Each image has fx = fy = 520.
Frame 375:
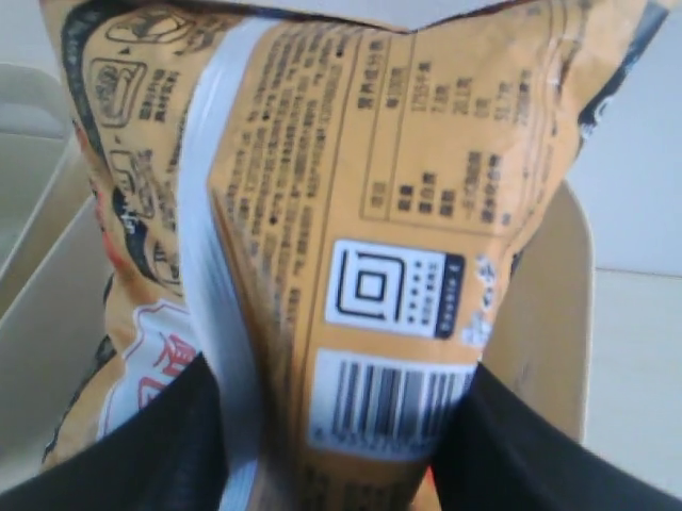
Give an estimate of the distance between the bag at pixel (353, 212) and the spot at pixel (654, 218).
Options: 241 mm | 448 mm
241 mm

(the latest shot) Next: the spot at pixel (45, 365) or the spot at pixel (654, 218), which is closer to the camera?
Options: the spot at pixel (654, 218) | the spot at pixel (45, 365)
the spot at pixel (45, 365)

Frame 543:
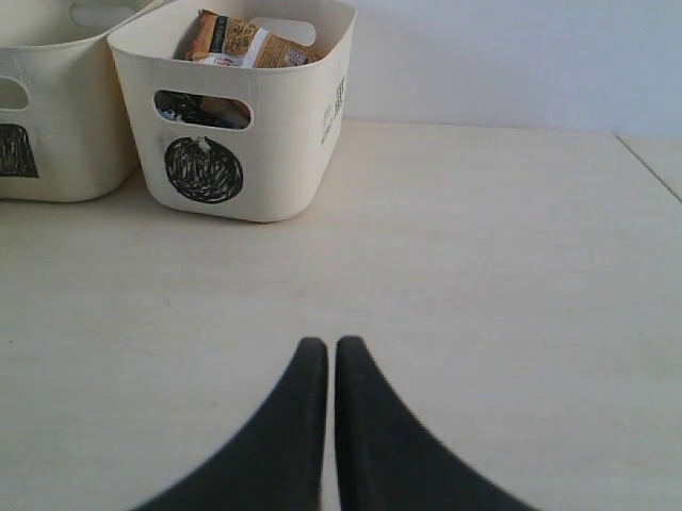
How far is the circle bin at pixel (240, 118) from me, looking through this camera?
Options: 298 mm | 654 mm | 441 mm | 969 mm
441 mm

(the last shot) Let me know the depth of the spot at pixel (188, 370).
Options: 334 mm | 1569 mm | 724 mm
334 mm

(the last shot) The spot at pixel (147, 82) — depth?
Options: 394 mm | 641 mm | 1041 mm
394 mm

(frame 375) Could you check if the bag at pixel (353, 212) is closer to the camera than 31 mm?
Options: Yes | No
No

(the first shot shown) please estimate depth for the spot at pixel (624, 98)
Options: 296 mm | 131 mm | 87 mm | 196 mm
196 mm

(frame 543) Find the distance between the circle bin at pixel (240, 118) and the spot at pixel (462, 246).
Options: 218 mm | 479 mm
218 mm

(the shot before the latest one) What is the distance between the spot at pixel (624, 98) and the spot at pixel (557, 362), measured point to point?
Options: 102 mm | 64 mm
102 mm

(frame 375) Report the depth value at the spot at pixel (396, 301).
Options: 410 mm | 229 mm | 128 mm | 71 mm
71 mm

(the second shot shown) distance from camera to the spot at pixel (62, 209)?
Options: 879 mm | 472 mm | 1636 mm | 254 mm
472 mm

